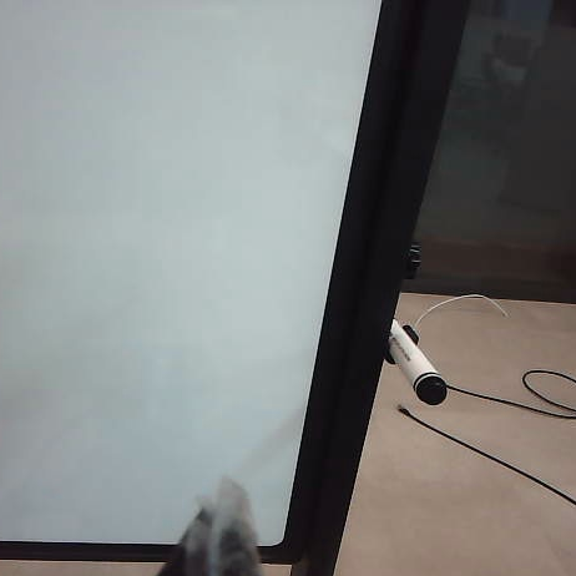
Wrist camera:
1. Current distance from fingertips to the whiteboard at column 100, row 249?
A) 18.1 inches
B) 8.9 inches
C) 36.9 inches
B)
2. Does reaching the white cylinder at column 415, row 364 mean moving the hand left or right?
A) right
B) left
A)
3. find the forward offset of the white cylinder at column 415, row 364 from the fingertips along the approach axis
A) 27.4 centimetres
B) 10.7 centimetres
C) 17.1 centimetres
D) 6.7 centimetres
C)
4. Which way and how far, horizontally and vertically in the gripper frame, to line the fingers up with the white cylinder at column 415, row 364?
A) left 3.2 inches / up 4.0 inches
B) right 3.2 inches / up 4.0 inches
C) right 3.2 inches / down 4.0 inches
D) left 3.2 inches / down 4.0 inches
C)
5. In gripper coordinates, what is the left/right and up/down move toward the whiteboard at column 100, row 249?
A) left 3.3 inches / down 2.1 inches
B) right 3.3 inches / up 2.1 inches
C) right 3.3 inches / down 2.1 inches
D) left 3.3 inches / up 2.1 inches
A)
